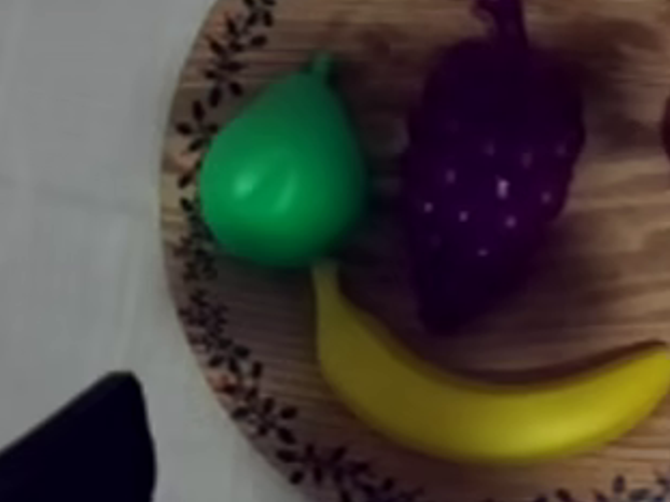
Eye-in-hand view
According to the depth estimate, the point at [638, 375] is 296 mm from the camera.
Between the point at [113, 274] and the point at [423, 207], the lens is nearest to the point at [423, 207].
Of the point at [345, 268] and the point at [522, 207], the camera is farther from the point at [345, 268].
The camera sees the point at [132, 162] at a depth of 375 mm.
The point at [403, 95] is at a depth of 342 mm.
